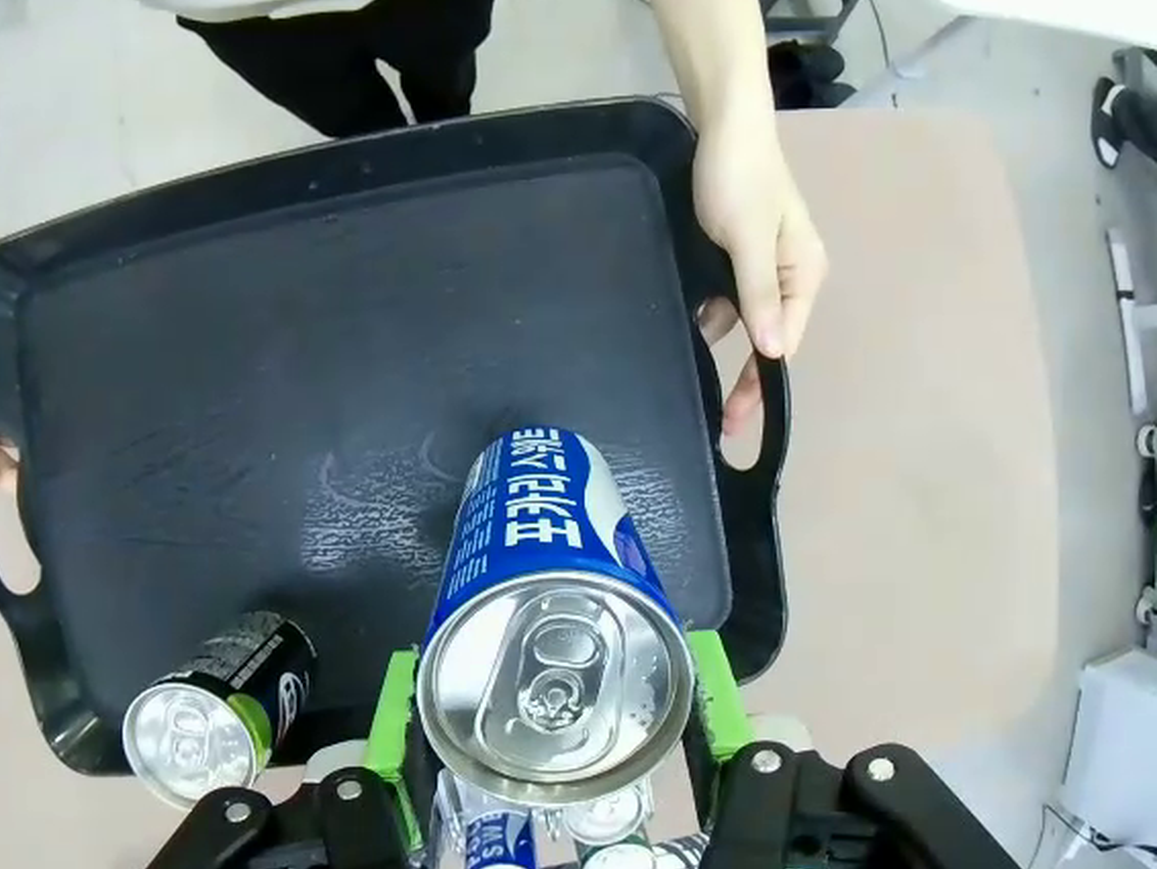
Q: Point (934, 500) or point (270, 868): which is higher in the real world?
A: point (270, 868)
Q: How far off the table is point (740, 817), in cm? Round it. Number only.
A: 45
